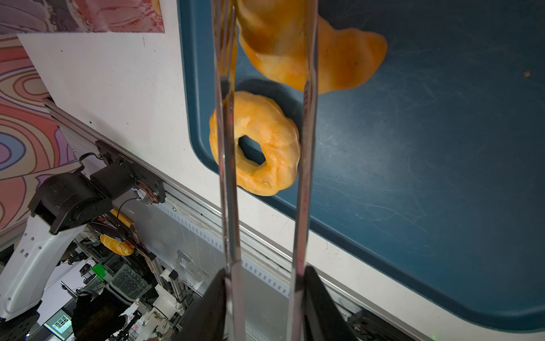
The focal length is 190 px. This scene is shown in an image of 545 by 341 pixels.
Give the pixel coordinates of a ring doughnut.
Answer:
(265, 165)

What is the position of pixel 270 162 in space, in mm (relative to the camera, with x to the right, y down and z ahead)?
(7, -7, 182)

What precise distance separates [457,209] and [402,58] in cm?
11.9

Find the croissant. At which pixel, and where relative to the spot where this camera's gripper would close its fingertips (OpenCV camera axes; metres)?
(339, 59), offset (0.043, -0.111, 0.015)

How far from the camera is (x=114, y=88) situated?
305 mm

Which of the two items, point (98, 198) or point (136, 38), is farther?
point (98, 198)

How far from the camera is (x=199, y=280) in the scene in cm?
62.5

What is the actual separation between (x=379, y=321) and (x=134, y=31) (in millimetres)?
457

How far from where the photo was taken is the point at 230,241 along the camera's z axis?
8.1cm

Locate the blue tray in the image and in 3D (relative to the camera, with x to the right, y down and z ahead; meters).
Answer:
[413, 177], at (0.121, 0.005, 0.153)

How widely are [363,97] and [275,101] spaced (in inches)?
2.90

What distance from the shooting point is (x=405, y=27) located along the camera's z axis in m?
0.113

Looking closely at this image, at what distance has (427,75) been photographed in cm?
12.0

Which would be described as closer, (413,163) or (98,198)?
(413,163)

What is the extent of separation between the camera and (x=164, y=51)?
21.8 cm

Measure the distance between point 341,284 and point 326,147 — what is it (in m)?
0.217

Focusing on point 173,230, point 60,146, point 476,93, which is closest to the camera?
point 476,93

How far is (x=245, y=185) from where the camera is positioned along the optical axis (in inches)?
8.59

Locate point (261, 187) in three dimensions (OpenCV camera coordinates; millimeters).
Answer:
(-2, 17, 204)

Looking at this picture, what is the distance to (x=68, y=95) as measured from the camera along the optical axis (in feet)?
1.312
